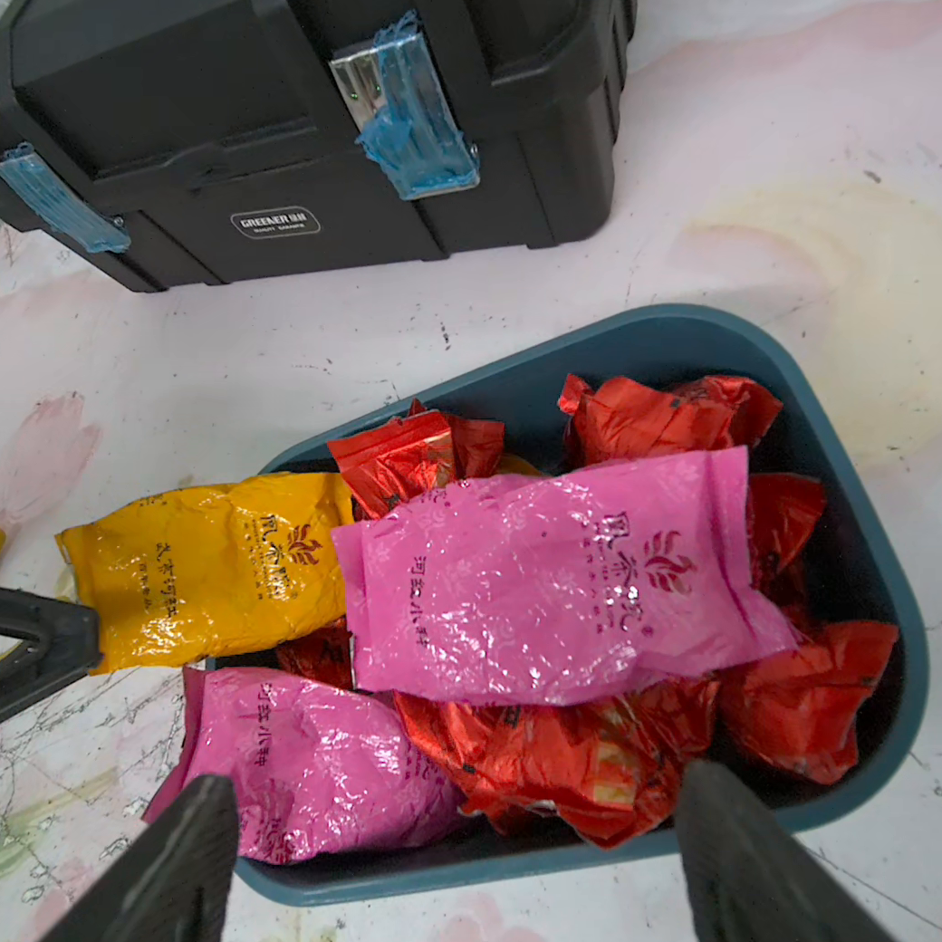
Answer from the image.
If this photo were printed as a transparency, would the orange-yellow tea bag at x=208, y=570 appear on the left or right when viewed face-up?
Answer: left
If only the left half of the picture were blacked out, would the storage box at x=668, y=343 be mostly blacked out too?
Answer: no
